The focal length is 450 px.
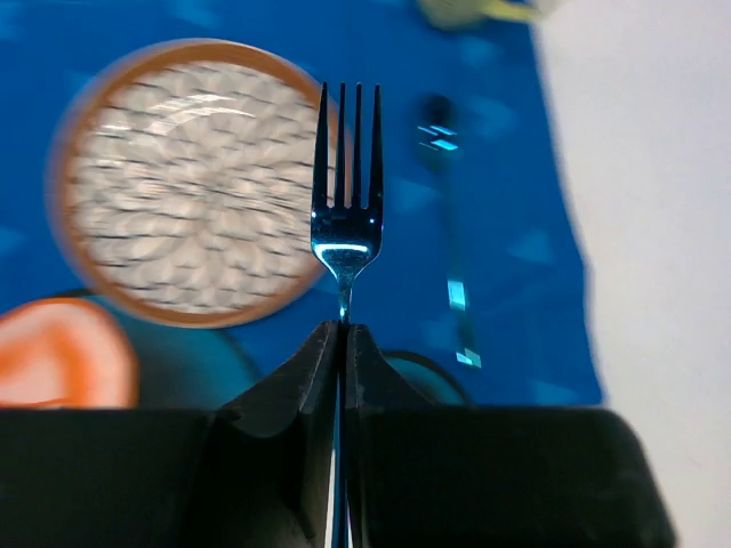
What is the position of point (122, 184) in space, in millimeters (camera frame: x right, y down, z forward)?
(-176, -72, 328)

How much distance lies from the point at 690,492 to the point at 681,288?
0.153 metres

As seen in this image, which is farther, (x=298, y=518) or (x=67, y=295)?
(x=67, y=295)

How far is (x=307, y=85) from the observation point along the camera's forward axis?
31.9 centimetres

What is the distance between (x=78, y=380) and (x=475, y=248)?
30.7 centimetres

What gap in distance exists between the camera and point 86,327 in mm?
320

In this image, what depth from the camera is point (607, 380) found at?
1.100 ft

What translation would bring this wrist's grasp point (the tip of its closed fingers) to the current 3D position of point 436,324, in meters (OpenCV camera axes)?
(0.062, 0.015, 0.183)

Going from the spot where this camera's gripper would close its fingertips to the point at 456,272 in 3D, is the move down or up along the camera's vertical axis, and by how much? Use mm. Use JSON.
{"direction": "up", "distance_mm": 24}

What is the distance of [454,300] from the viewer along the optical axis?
33.5 cm

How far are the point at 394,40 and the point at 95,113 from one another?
0.234 m

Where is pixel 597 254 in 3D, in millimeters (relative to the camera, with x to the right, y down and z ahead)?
(185, -22, 346)

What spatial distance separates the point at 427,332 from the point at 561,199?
0.492 ft

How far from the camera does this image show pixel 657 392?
1.100ft

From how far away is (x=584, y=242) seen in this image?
347mm

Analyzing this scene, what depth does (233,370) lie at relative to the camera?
0.321 meters

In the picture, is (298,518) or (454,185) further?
(454,185)

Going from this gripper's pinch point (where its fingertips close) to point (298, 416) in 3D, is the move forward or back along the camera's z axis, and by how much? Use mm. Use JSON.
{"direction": "back", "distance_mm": 76}

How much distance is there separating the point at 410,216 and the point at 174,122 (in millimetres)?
193

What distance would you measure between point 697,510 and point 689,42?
37.2 cm

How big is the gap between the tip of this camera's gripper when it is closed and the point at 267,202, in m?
0.210

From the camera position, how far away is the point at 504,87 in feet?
1.173

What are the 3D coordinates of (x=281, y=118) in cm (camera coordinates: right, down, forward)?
(-5.9, -12.2, 33.3)

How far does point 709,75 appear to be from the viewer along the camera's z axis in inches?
14.41

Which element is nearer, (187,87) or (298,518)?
(298,518)
